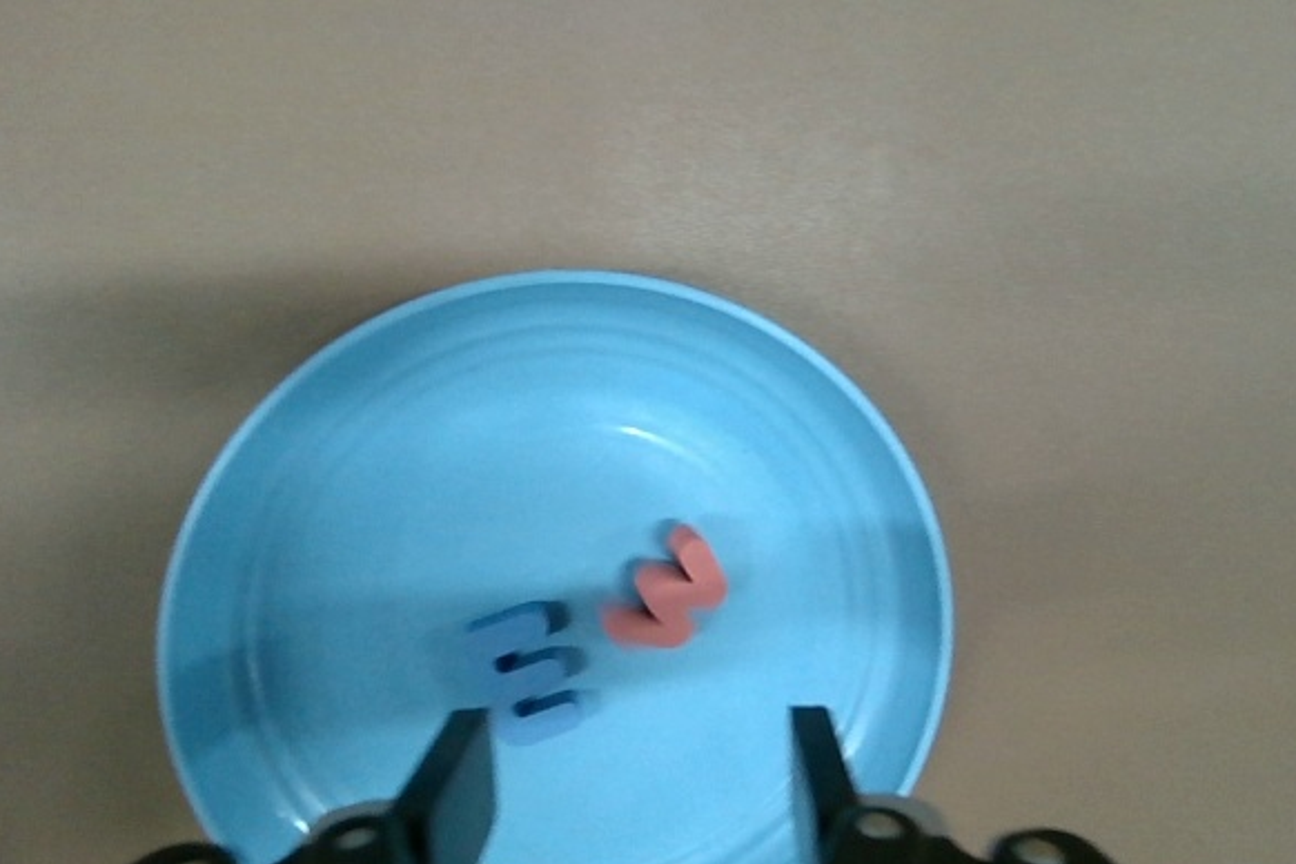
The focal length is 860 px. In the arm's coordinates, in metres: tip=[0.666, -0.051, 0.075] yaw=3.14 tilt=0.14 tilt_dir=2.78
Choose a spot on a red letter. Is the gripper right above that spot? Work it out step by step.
Red letter: at (666, 593)
Going straight down, the gripper lands at: (619, 605)
Error right in the picture ≈ 0.012 m
Error up in the picture ≈ 0.005 m
Picture right, in the arm's axes = (cos(yaw), sin(yaw)) = (cos(3.14), sin(3.14)) = (-1.000, 0.002)
Picture up, in the arm's axes = (-sin(yaw), cos(yaw)) = (-0.002, -1.000)
Move = error right * picture right + error up * picture up = 0.012 * (-1.000, 0.002) + 0.005 * (-0.002, -1.000) = (-0.012, -0.005) m
Target = tip + move = (0.666, -0.051) + (-0.012, -0.005) = (0.654, -0.056) m
Distance to move = sqrt((-0.012)^2 + (-0.005)^2) = 0.013 m
Lined up (within 0.02 m)? 0.013 < 0.02, so yes
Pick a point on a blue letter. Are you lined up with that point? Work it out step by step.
Blue letter: at (526, 671)
Going straight down, the gripper lands at: (619, 605)
Error right in the picture ≈ -0.026 m
Error up in the picture ≈ -0.015 m
Picture right, in the arm's axes = (cos(yaw), sin(yaw)) = (cos(3.14), sin(3.14)) = (-1.000, 0.002)
Picture up, in the arm's axes = (-sin(yaw), cos(yaw)) = (-0.002, -1.000)
Move = error right * picture right + error up * picture up = -0.026 * (-1.000, 0.002) + (-0.015) * (-0.002, -1.000) = (0.026, 0.015) m
Target = tip + move = (0.666, -0.051) + (0.026, 0.015) = (0.692, -0.036) m
Distance to move = sqrt(0.026^2 + 0.015^2) = 0.030 m
Lined up (within 0.02 m)? 0.030 >= 0.02, so no
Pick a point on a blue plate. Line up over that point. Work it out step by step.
Blue plate: at (272, 495)
Going straight down, the gripper lands at: (619, 605)
Error right in the picture ≈ -0.084 m
Error up in the picture ≈ 0.037 m
Picture right, in the arm's axes = (cos(yaw), sin(yaw)) = (cos(3.14), sin(3.14)) = (-1.000, 0.002)
Picture up, in the arm's axes = (-sin(yaw), cos(yaw)) = (-0.002, -1.000)
Move = error right * picture right + error up * picture up = -0.084 * (-1.000, 0.002) + 0.037 * (-0.002, -1.000) = (0.084, -0.037) m
Target = tip + move = (0.666, -0.051) + (0.084, -0.037) = (0.750, -0.088) m
Distance to move = sqrt(0.084^2 + (-0.037)^2) = 0.092 m
Lined up before moving (within 0.02 m)? 0.092 >= 0.02, so no
